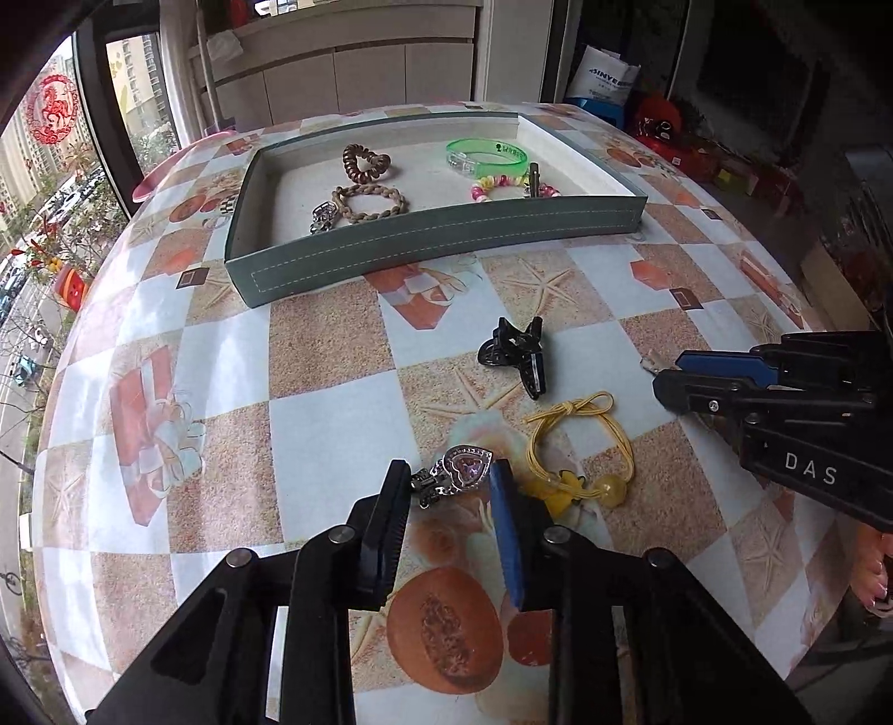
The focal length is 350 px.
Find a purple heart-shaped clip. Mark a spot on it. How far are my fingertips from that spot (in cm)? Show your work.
Where the fingertips would meet: at (449, 471), depth ≈ 13.1 cm
Purple heart-shaped clip: at (466, 467), depth ≈ 13.0 cm
Ahead = object depth - fingertip depth = 13.0 - 13.1 = -0.1 cm
Right of the fingertips ≈ 0.6 cm
Down from the fingertips ≈ -0.1 cm
Distance = √(ahead² + right² + down²) = √((-0.1)² + 0.6² + (-0.1)²) = 0.6 cm
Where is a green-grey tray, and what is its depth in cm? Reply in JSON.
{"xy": [446, 245], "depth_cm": 19.3}
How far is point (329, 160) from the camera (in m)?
0.28
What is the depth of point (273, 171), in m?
0.27
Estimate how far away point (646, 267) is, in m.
0.21
